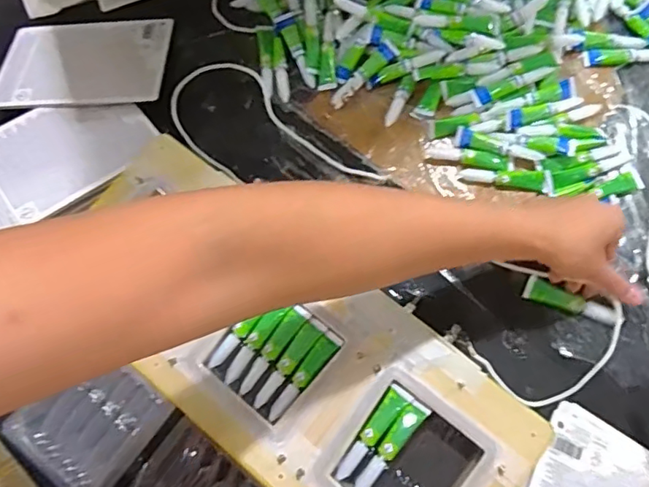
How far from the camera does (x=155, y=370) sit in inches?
18.31

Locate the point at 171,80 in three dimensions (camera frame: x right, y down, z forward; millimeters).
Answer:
(-151, -165, 563)

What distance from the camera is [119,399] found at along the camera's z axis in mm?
488

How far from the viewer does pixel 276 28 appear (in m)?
0.56

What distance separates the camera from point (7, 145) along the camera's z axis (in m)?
0.56

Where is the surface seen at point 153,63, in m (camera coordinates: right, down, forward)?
(-0.175, -0.187, 0.582)

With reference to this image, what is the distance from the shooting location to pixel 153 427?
484 millimetres

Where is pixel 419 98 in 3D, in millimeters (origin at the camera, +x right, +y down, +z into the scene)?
(93, -141, 519)

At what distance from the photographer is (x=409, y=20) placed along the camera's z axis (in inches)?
20.75

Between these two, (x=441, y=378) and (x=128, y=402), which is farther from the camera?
(x=128, y=402)

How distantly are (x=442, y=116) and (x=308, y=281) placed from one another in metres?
0.28

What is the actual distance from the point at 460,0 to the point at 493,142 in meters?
0.15

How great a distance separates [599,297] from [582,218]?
0.11m

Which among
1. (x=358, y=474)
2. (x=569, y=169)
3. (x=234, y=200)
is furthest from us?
(x=569, y=169)

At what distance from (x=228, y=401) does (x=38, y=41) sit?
440 mm

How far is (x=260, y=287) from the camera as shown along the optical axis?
0.30 m

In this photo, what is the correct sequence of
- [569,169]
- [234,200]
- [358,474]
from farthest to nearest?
[569,169], [358,474], [234,200]

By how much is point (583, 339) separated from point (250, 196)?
1.052ft

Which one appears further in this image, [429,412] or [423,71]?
[423,71]

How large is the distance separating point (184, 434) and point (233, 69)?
34.4 centimetres

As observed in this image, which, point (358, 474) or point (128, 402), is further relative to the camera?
point (128, 402)

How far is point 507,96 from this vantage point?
1.624 ft

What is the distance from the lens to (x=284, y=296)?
12.28 inches
